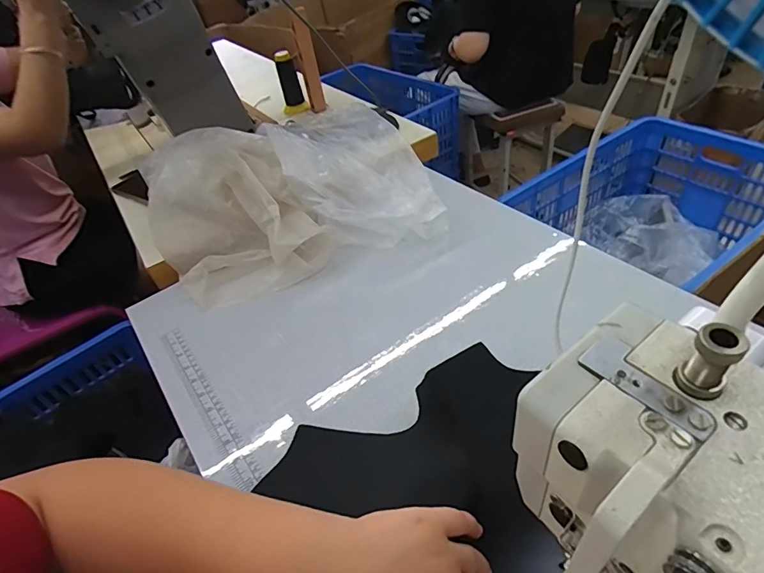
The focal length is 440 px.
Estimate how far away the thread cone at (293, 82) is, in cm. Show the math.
Opposite edges: (281, 49), (297, 114)
True span: about 14.9 cm
Apparent span = sqrt((297 - 281)^2 + (114 - 49)^2) = 67 px
Depth = focal length * true span / apparent span = 440 * 14.9 / 67 = 97.9 cm
